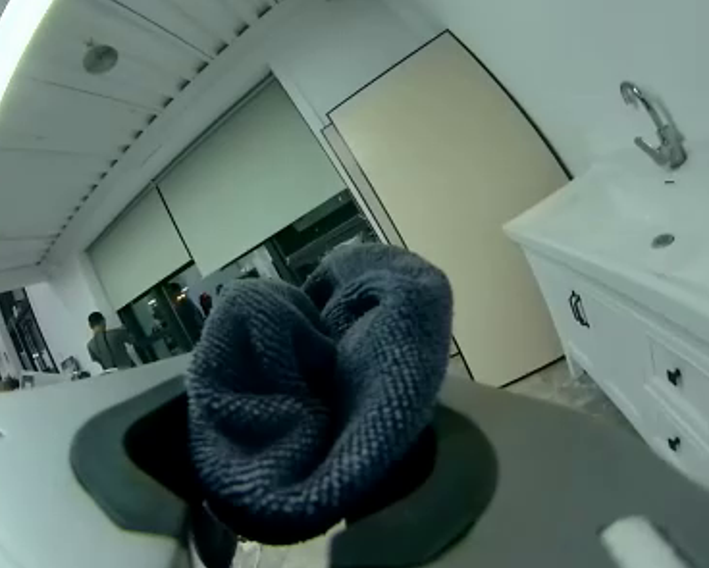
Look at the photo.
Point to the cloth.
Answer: (315,386)
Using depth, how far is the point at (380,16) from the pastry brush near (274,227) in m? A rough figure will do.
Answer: Not found
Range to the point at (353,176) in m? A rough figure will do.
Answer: 2.0
